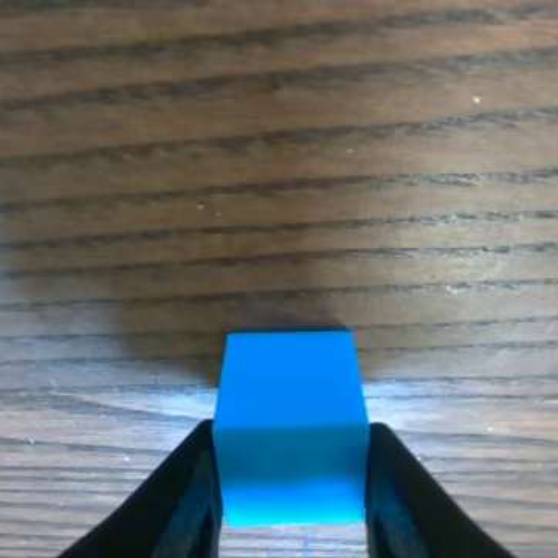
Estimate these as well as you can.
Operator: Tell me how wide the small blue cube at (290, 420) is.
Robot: about 2.5 cm
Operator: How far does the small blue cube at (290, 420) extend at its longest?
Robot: about 3.6 cm
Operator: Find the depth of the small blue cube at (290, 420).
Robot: about 8.4 cm
